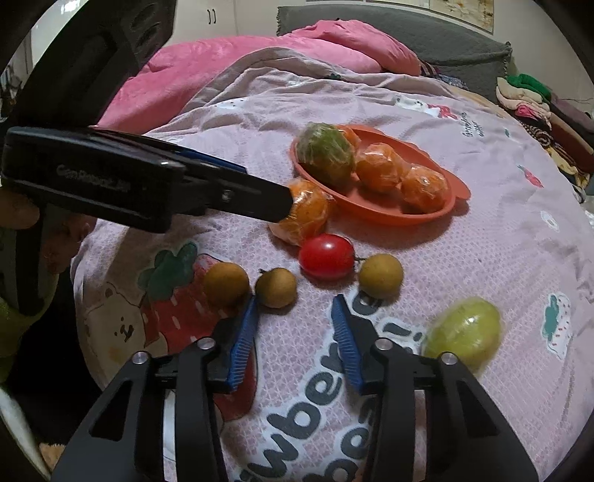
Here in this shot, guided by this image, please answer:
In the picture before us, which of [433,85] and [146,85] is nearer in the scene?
[146,85]

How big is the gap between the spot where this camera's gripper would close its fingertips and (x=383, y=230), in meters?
0.079

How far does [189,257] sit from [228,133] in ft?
0.635

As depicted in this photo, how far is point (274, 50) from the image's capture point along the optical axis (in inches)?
13.27

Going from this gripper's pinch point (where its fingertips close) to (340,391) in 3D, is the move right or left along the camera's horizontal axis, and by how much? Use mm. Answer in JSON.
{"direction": "right", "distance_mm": 22}

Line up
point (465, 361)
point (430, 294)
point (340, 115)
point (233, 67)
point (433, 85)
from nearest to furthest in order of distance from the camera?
point (465, 361) < point (430, 294) < point (340, 115) < point (233, 67) < point (433, 85)

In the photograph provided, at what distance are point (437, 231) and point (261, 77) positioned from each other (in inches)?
16.46

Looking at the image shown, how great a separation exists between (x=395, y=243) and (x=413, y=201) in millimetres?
37

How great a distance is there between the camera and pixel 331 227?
15.5cm

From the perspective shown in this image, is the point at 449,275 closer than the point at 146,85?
Yes

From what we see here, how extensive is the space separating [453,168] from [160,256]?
0.960ft

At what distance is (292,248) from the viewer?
5.86 inches

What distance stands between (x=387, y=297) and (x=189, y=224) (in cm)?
14.7

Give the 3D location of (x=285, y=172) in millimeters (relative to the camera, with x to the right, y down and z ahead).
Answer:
(-8, -64, 195)

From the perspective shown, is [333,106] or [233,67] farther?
[233,67]

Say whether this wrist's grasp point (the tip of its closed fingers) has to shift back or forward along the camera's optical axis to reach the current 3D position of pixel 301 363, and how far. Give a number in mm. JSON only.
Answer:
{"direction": "back", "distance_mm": 26}

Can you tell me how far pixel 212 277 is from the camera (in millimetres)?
121

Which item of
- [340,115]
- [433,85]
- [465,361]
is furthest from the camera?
[433,85]

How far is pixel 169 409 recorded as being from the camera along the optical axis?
83mm

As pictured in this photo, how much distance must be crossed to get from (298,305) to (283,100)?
30.9 cm

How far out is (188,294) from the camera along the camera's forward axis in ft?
0.421

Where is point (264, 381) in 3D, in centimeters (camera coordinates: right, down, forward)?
(-1.5, 6.7, 9.7)

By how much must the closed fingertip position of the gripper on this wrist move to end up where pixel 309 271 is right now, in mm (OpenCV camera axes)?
(8, -21, 3)

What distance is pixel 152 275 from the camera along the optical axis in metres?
0.137

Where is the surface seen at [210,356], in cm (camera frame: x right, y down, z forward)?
(-3.1, 4.1, 7.2)

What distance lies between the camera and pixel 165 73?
0.310 m

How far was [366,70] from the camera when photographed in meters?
0.571
